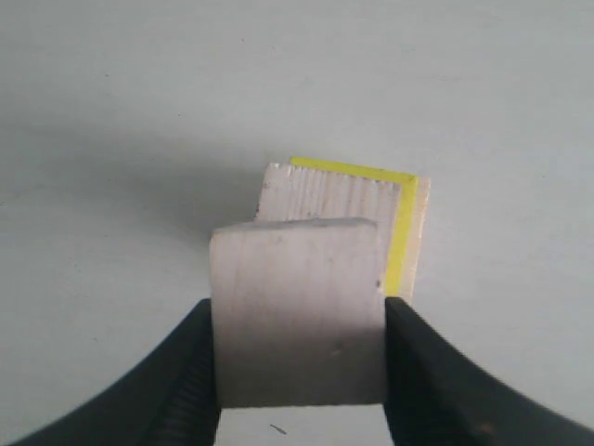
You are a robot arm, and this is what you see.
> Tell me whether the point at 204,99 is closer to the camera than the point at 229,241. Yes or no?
No
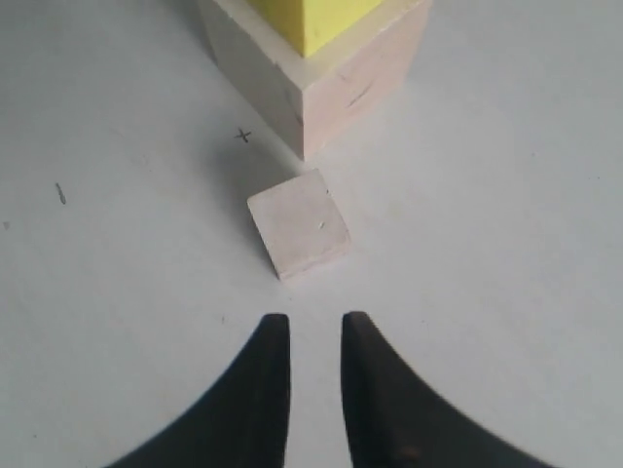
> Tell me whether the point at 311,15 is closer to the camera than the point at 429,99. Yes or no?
Yes
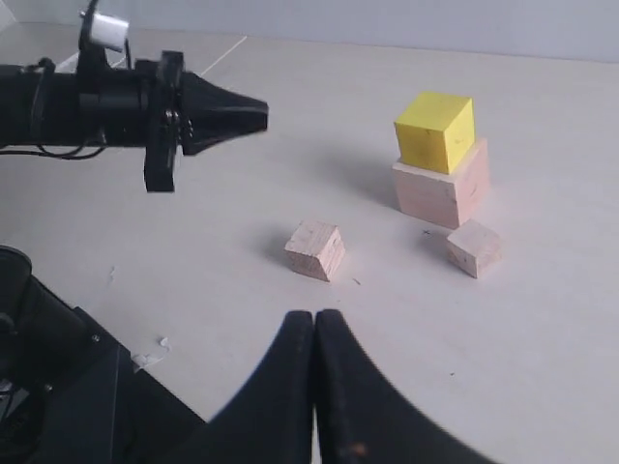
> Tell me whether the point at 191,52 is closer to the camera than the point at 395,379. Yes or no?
No
